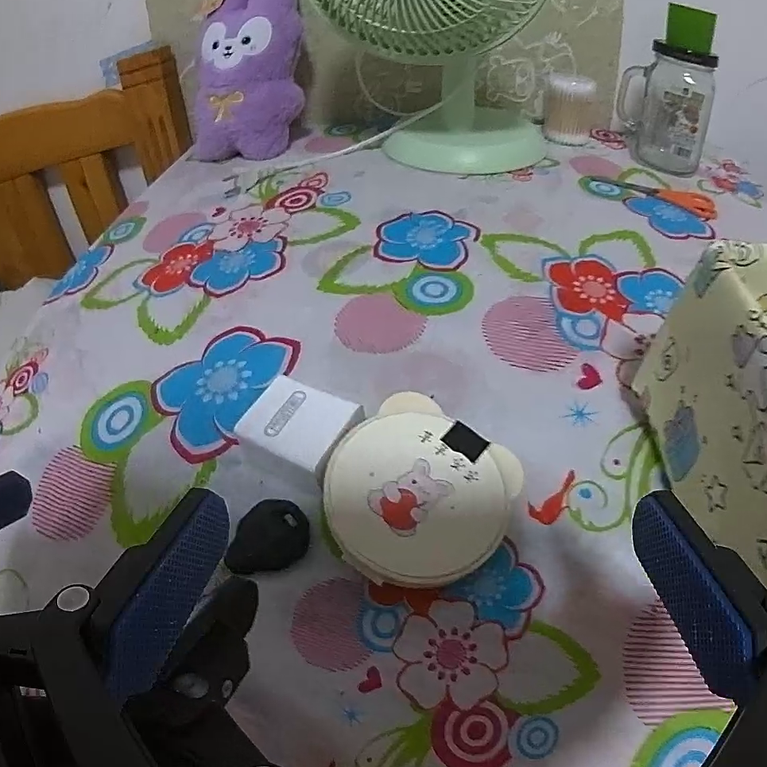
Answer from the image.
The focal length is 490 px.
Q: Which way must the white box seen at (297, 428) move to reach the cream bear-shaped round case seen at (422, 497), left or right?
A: right
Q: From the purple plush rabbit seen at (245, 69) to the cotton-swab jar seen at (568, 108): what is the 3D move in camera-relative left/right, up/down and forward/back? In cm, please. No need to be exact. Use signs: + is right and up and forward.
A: 35, -3, 5
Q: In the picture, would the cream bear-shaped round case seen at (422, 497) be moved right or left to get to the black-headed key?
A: left
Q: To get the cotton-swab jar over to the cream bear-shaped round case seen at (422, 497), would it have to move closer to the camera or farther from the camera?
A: closer
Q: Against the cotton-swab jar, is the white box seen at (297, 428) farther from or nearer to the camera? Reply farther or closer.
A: closer
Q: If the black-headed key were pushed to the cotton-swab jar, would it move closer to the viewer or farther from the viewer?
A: farther
